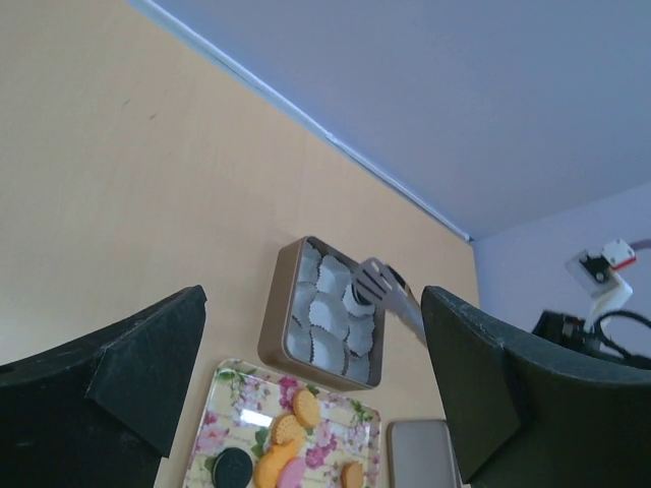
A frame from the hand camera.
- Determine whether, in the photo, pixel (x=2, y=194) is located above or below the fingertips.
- Above.
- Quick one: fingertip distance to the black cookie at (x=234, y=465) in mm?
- Around 374 mm.
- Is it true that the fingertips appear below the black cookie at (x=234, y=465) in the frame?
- No.
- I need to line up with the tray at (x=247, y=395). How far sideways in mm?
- Left 92 mm.
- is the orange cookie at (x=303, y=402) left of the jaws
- Yes.
